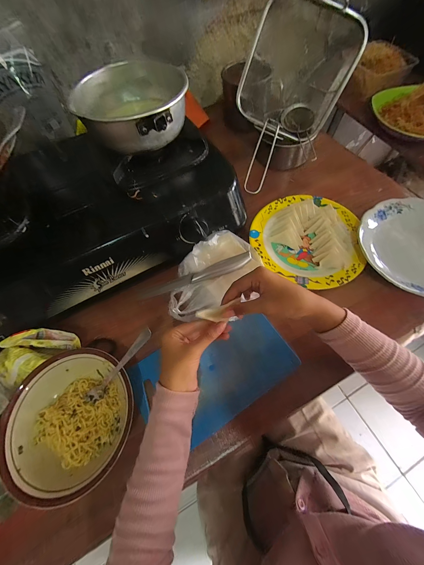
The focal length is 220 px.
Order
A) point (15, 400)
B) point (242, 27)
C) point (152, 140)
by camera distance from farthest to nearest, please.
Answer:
point (242, 27), point (152, 140), point (15, 400)

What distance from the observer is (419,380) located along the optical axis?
27.4 centimetres

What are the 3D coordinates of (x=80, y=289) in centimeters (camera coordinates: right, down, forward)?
(-22.3, 1.2, 38.1)

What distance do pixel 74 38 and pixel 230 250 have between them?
1.877ft

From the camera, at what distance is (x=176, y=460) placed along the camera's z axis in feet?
0.868

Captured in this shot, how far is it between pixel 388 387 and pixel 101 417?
0.391 m

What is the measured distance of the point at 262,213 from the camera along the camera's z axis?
0.481 meters

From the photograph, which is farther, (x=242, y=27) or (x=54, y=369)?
(x=242, y=27)

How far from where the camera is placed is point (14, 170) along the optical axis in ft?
1.655

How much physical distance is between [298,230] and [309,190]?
0.599 ft

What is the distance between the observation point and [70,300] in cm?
38.0

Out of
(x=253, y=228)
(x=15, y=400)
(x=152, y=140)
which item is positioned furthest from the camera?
(x=253, y=228)

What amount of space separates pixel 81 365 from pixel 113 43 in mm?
689

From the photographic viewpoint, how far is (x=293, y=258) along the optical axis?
442mm

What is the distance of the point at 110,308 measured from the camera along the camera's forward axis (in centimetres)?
43.0

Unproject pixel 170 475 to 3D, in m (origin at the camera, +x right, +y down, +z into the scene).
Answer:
(-0.048, 0.223, 0.259)

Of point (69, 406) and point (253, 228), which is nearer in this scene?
point (69, 406)

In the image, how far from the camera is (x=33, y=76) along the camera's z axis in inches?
17.38

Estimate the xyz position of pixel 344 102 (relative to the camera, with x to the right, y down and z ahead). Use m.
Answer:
(0.419, -0.569, 0.711)

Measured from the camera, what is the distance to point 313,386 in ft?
1.332

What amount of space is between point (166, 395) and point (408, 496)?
4.014 feet

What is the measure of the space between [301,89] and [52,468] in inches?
44.50

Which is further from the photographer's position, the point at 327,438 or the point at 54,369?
the point at 327,438
